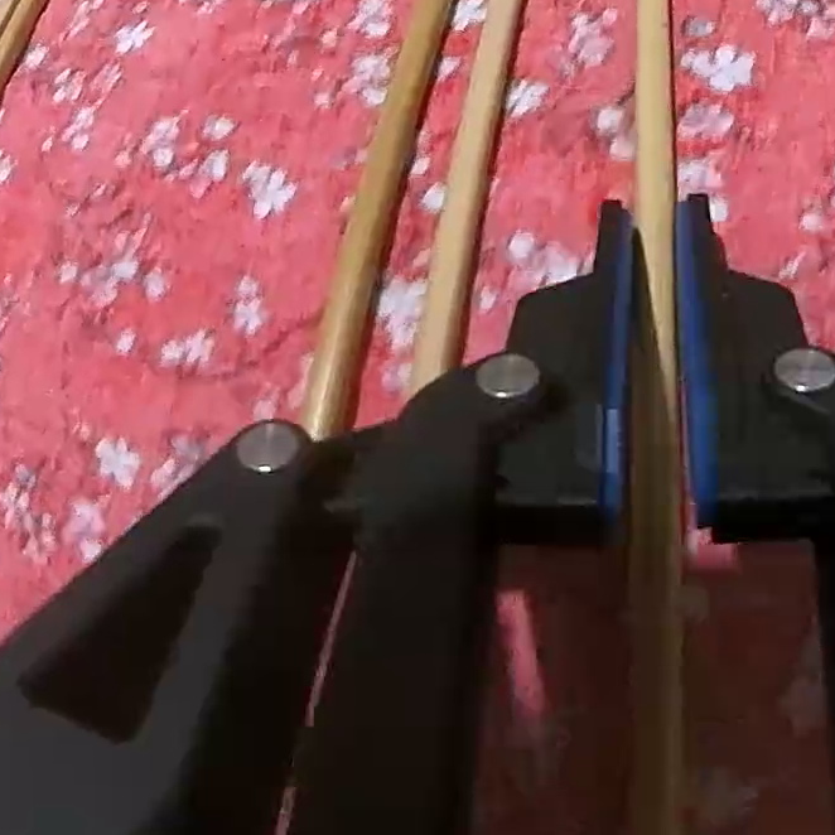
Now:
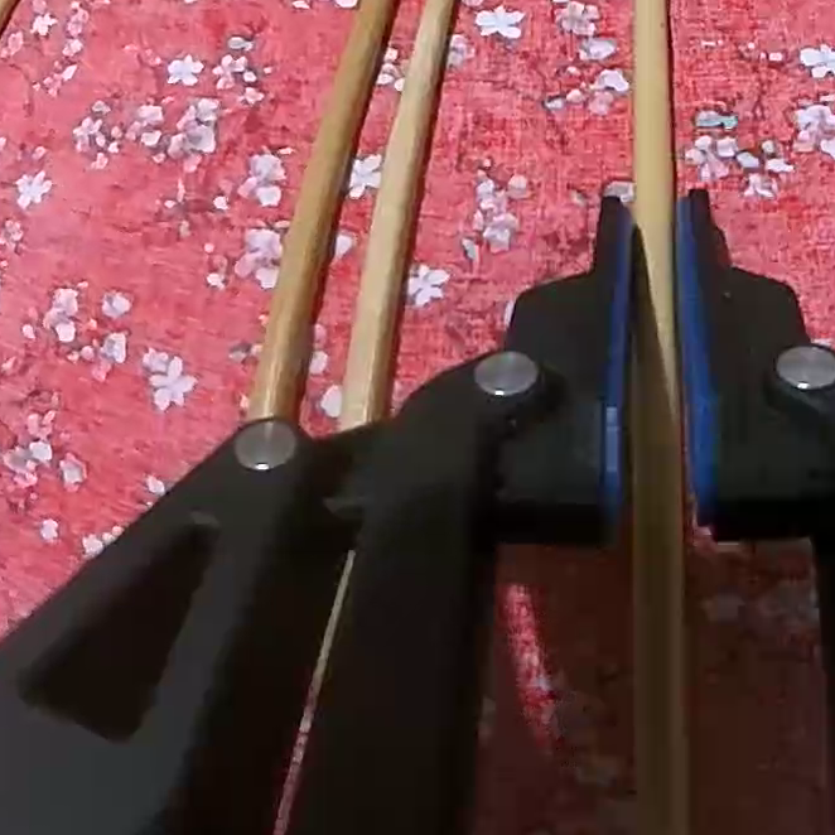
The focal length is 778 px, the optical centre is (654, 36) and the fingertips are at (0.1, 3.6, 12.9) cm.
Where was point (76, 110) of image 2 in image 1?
out of view
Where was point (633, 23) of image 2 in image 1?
out of view
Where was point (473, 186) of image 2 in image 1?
[569, 18]
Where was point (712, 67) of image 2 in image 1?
out of view
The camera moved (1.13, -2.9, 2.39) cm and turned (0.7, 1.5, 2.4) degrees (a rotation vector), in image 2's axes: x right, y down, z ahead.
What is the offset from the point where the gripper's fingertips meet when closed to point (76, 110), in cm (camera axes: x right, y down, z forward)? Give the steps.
Match in image 1: out of view, so can't triangulate
Depth ≈ 15.5 cm
Right of the camera ≈ -14.5 cm
Down from the camera ≈ 1.9 cm
From the fingertips = (right, down, depth) − fingertips = (-14.5, 1.9, 15.5) − (0.1, 3.6, 12.9) = (-14.6, -1.7, 2.6) cm
If I closed now, would that point be between the fingertips? no
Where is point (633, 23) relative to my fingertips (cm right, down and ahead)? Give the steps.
Match in image 1: out of view, so can't triangulate
Depth ≈ 16.4 cm
Right of the camera = (x − centre x) × depth / focal length = (633 − 654) × 16.4 / 778 = -0.4 cm
Down from the camera = (y − centre y) × depth / focal length = (23 − 36) × 16.4 / 778 = -0.3 cm
From the fingertips = (right, down, depth) − fingertips = (-0.4, -0.3, 16.4) − (0.1, 3.6, 12.9) = (-0.5, -3.9, 3.5) cm
If I closed now, would that point be between the fingertips? no
